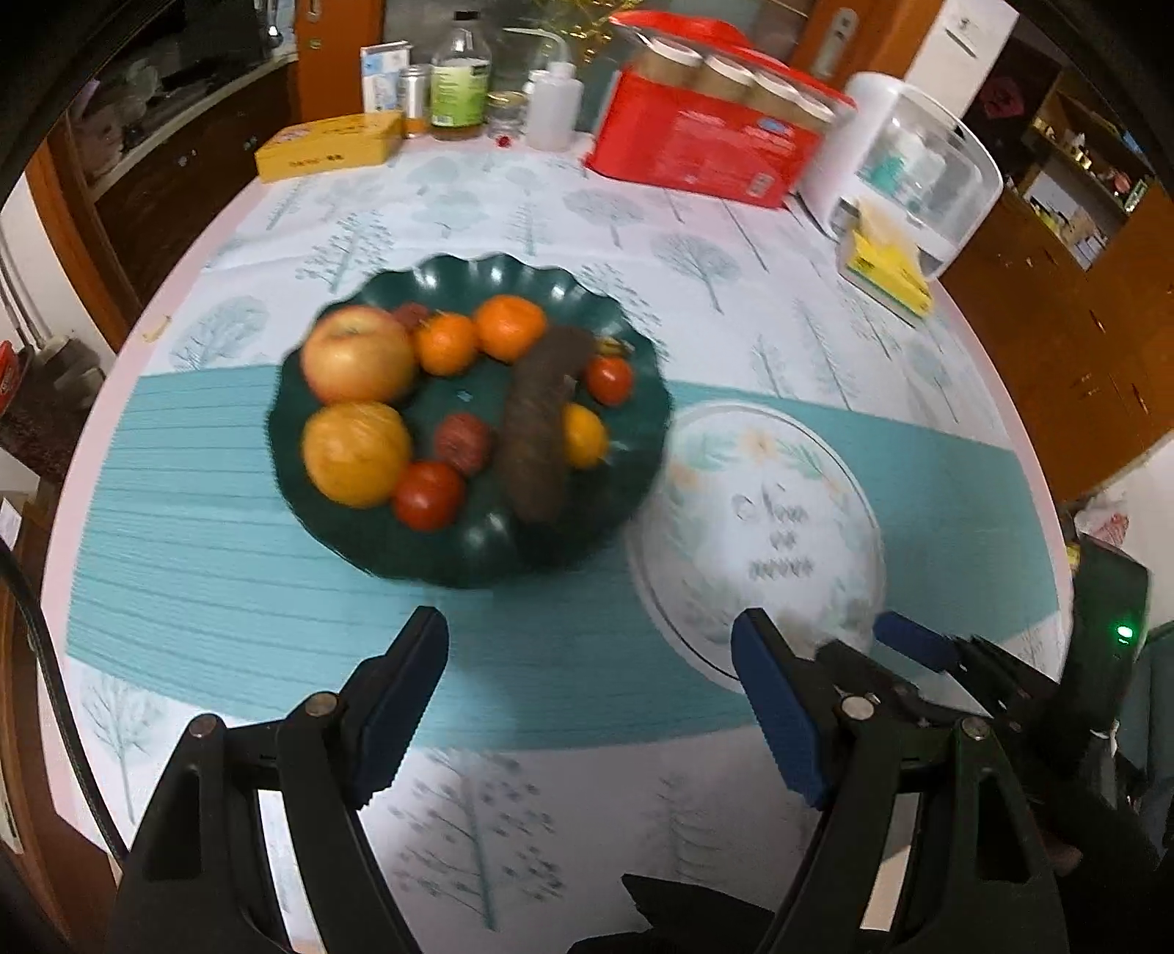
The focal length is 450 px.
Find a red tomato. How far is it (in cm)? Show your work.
Pixel: (430, 492)
Opposite edges: (429, 461), (429, 530)
Size in pixels = 530 - 461 = 69 px
Real size ≈ 3.4 cm
Depth = focal length · real size / size in pixels = 450 · 3.4 / 69 = 22.2 cm
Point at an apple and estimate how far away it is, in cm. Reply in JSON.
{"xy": [356, 356], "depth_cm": 19.8}
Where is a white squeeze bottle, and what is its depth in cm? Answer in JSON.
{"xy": [556, 111], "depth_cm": 40.6}
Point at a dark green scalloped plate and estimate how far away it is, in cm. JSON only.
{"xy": [486, 548], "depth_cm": 21.7}
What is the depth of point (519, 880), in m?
0.162
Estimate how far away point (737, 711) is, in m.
0.220
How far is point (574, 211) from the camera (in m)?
0.389
